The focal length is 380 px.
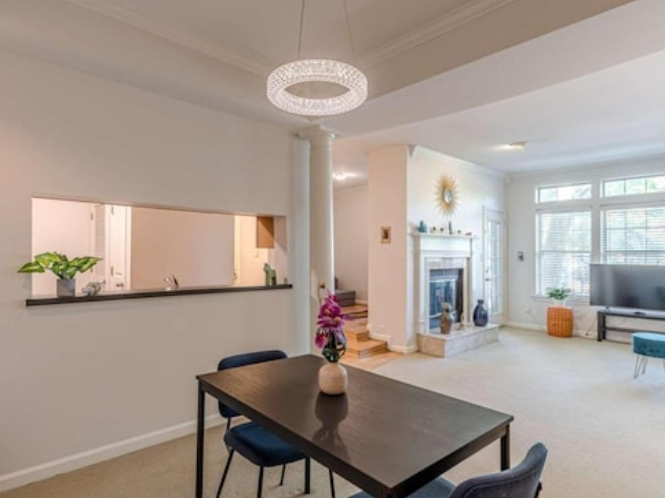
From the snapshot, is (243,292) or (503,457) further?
(243,292)

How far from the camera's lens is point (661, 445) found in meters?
2.91

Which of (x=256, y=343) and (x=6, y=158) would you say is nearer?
(x=6, y=158)

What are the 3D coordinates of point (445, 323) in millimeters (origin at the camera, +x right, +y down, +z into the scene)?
(1635, 1103, 5612)

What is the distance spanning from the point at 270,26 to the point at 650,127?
4806 mm

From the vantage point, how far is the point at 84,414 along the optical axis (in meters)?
2.41

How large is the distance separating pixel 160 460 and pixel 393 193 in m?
4.30

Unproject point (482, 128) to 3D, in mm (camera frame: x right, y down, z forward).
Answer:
(1810, -1455, 4763)

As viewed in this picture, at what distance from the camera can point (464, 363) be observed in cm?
494

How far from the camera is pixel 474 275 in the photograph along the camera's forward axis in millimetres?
6548

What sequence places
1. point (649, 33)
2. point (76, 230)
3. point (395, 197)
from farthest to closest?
point (395, 197)
point (76, 230)
point (649, 33)

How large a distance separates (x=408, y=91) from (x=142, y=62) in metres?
1.80

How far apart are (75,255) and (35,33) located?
328 cm

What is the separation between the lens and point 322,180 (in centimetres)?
377

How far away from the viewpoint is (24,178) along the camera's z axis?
7.30 ft

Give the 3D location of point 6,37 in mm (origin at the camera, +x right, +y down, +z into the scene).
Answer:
(-1817, -1173, 2060)

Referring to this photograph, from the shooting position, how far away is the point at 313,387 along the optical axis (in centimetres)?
178

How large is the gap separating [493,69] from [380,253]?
11.2 ft

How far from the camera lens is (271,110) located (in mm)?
3129

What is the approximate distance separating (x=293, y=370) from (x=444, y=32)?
229 centimetres

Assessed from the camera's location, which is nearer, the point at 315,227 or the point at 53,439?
the point at 53,439

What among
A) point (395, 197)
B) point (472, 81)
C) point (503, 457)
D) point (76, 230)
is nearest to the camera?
point (503, 457)

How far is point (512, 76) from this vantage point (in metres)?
2.60
